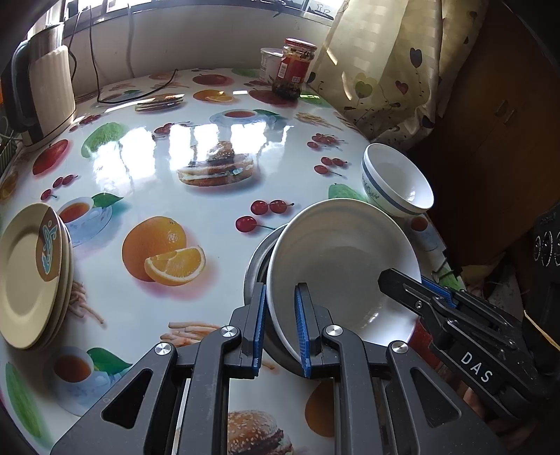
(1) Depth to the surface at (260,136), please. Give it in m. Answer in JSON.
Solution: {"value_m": 0.292}
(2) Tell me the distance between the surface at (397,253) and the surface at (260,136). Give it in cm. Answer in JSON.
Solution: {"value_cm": 24.5}
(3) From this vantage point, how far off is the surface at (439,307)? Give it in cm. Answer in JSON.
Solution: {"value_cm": 9.3}
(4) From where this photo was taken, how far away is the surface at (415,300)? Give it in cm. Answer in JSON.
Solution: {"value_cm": 11.0}
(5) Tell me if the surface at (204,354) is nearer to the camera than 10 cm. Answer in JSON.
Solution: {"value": true}
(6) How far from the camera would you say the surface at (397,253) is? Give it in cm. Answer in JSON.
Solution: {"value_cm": 14.4}
